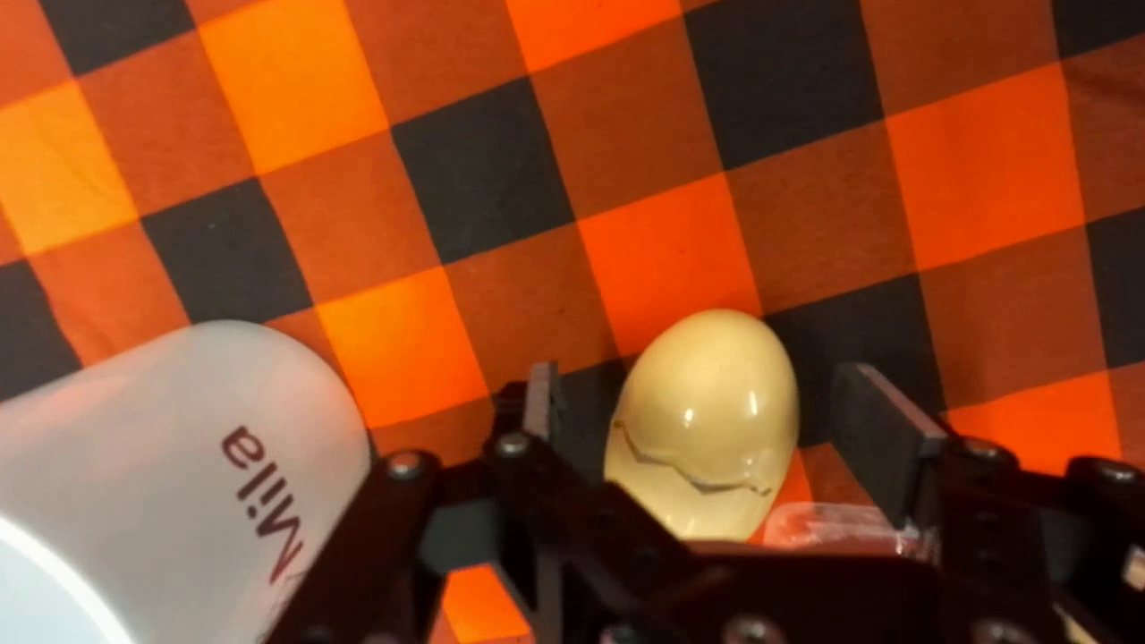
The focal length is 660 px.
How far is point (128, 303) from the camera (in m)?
0.201
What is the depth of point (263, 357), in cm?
18.3
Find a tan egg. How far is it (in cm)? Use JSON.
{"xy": [705, 419], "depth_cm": 15.6}
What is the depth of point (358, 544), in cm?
9.6
